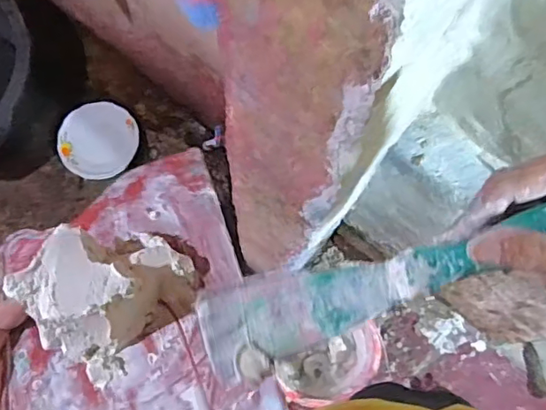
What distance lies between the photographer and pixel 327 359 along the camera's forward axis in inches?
51.17

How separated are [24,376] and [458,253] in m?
0.241

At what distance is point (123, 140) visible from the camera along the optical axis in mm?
1485

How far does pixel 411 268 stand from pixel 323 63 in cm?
15.8

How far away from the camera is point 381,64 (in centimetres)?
33.8

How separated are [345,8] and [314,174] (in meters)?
0.243

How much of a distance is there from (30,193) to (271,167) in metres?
1.135

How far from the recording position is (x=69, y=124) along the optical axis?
1.506 metres

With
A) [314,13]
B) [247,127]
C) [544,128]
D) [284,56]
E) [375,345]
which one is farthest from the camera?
[375,345]

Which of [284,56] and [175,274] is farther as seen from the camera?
[284,56]

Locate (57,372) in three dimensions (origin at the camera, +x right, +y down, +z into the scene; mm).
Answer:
(-117, 91, 300)

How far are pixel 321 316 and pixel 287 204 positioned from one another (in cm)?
39.8

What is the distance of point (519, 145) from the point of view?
27.39 inches

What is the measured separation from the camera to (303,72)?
15.94 inches

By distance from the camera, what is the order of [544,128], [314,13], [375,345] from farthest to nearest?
[375,345] → [544,128] → [314,13]

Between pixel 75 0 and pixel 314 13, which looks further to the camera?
pixel 75 0

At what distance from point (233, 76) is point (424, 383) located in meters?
1.062

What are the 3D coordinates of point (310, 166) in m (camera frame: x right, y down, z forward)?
(0.035, -0.035, 0.535)

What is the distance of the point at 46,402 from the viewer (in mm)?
288

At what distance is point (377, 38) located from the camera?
0.320m

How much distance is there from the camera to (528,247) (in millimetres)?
274

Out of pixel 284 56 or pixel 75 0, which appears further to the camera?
pixel 75 0

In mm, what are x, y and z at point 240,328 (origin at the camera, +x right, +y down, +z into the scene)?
(-17, 63, 288)
